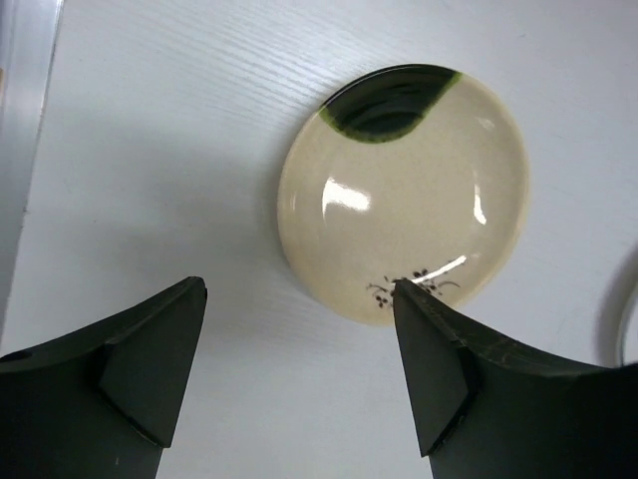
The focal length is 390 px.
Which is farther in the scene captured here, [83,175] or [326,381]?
[326,381]

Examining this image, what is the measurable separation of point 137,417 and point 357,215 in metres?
0.169

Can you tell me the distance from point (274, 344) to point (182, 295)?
14.4 cm

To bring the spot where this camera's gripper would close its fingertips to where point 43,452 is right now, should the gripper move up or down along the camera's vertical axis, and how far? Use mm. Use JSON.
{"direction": "down", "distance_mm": 19}

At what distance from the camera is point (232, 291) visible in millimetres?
246

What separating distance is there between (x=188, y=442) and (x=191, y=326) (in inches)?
7.12

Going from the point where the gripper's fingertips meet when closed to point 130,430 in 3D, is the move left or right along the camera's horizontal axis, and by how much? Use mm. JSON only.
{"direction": "left", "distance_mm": 38}

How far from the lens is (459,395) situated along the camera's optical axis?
83 mm

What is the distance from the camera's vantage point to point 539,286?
0.280 m

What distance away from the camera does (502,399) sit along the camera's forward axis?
6.3 centimetres

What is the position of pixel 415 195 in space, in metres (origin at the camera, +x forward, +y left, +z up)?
(0.238, -0.063, 0.029)

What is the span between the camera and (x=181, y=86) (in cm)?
20.9

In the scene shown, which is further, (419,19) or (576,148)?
(576,148)

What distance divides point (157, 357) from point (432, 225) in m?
0.186

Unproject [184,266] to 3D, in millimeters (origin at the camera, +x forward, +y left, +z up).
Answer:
(237, 77, -14)

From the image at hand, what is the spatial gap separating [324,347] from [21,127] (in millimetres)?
219

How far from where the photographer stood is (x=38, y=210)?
215 mm

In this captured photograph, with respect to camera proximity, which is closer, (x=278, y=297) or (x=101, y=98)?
(x=101, y=98)

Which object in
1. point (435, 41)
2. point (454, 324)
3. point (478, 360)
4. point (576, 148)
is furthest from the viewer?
point (576, 148)

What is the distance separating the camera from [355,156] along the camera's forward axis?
0.228 m

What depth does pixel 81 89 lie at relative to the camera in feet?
0.663

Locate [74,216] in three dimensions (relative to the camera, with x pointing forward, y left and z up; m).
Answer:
(0.219, 0.134, 0.015)

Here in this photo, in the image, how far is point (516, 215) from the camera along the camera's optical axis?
0.245 m

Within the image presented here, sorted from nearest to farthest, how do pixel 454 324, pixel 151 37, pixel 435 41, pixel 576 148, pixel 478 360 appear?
pixel 478 360, pixel 454 324, pixel 151 37, pixel 435 41, pixel 576 148

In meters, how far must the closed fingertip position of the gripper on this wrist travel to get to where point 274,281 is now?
0.101

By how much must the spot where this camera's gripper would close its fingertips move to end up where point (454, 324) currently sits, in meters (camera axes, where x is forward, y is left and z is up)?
(-0.053, -0.040, -0.003)

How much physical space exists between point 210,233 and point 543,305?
242mm
